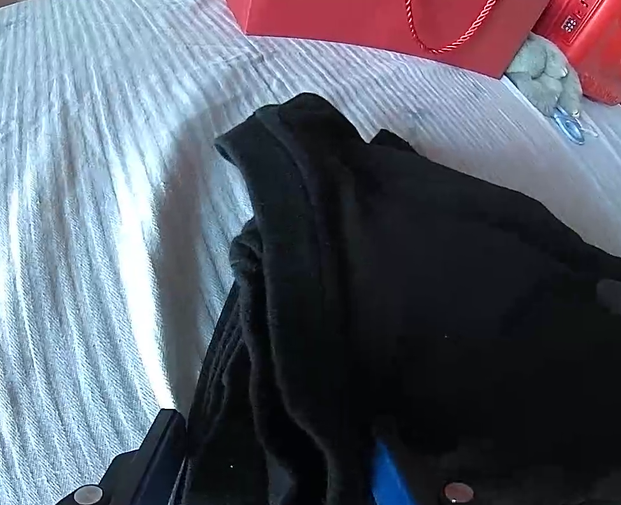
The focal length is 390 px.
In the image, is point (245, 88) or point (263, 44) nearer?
point (245, 88)

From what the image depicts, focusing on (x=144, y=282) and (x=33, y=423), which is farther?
(x=144, y=282)

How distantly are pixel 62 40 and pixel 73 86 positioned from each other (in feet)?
0.278

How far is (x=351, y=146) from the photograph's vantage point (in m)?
0.157

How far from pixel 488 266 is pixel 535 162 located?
0.205 meters

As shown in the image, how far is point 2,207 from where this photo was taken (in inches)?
5.74

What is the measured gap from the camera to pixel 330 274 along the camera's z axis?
118 mm

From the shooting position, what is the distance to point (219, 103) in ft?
0.710

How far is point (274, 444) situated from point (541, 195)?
0.891 ft

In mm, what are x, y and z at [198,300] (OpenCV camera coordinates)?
(-44, 19, 149)

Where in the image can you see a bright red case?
(599,20)

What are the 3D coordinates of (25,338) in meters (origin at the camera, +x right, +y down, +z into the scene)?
(-0.110, 0.029, 0.120)

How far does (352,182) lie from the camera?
142mm

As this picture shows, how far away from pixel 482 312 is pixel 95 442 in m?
0.149

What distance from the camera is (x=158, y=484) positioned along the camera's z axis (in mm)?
74

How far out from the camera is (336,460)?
90mm

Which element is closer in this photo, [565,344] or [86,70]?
[565,344]

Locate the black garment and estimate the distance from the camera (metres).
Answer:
(453, 320), 0.131 metres

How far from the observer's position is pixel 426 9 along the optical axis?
28.5cm
